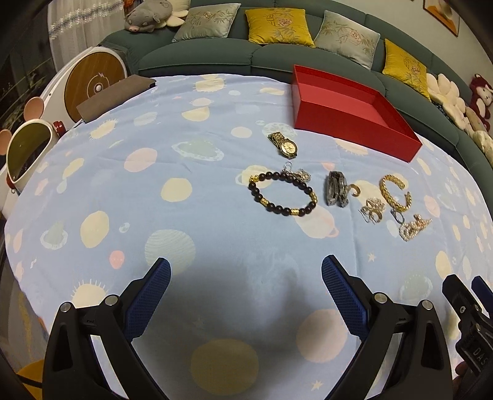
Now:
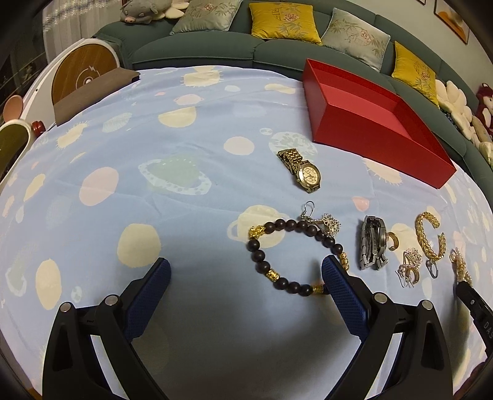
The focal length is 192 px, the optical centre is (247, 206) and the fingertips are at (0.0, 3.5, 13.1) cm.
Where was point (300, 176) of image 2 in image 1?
[282, 148]
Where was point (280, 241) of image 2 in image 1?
[269, 184]
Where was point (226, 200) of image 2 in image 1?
[234, 163]
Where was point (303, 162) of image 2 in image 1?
[285, 139]
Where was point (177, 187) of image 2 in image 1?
[201, 156]
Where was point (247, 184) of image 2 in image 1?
[247, 154]
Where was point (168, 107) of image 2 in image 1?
[186, 107]
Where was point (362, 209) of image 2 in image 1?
[328, 169]
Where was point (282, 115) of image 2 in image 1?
[272, 111]
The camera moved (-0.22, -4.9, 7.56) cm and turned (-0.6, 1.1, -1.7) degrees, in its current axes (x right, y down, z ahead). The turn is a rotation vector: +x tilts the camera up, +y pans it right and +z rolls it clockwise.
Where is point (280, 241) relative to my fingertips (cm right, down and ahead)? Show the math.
Same point in image 1: (269, 184)
Lens distortion: small
Corrected for the turn = (269, 184) rotated by (0.6, -1.1, 1.7) degrees = (266, 183)
Shift in y = 183 - 241 = -58 px
Pixels from centre = 183 - 206 = -23 px
Depth = (focal length · move down - pixels from centre · move ahead) / shift = (192 · (-4.9) - (-23) · 7.56) / (-58) = (-940.8 - (-173.88)) / (-58) = -766.92 / (-58) = 13.2 cm
Right of the camera = (x - centre x) · depth / focal length = (280 - 247) · 13.2 / 192 = 2.3 cm
Down from the camera = (y - centre y) · depth / focal length = (241 - 206) · 13.2 / 192 = 2.4 cm
Offset = (right, down, depth) - fingertips = (2.3, 2.4, 13.2) - (0.0, 3.5, 13.1) = (2.3, -1.1, 0.1) cm
Between the fingers? maybe
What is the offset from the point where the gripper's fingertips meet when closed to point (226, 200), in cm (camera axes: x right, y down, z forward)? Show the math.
Same point in image 1: (234, 163)
Lens distortion: small
Corrected for the turn = (234, 163) rotated by (0.6, -1.1, 1.7) degrees = (232, 160)
Shift in y = 160 - 200 = -40 px
Pixels from centre = 160 - 206 = -46 px
Depth = (focal length · move down - pixels from centre · move ahead) / shift = (192 · (-4.9) - (-46) · 7.56) / (-40) = (-940.8 - (-347.76)) / (-40) = -593.04 / (-40) = 14.8 cm
Right of the camera = (x - centre x) · depth / focal length = (226 - 247) · 14.8 / 192 = -1.6 cm
Down from the camera = (y - centre y) · depth / focal length = (200 - 206) · 14.8 / 192 = -0.5 cm
Offset = (right, down, depth) - fingertips = (-1.6, -0.5, 14.8) - (0.0, 3.5, 13.1) = (-1.6, -4.0, 1.7) cm
Between the fingers? no
